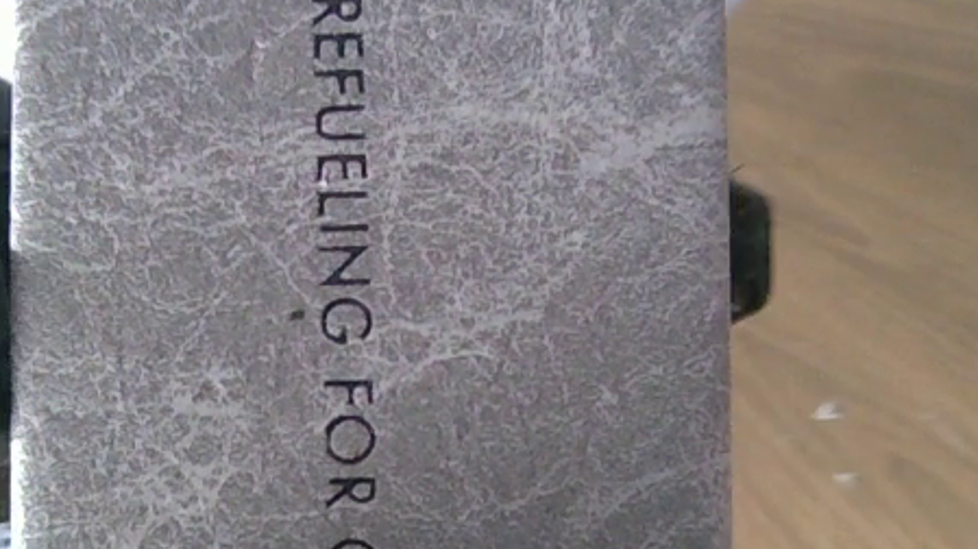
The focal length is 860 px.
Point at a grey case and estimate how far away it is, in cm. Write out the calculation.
Pixel: (373, 227)
Edges: (16, 389), (726, 389)
Size in the image = 726 − 16 = 710 px
Real size ≈ 6.4 cm
Distance = focal length × real size / size in the image = 860 × 6.4 / 710 = 7.8 cm
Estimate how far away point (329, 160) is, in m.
0.079
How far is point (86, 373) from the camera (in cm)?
7.8
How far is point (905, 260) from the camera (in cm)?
38.4
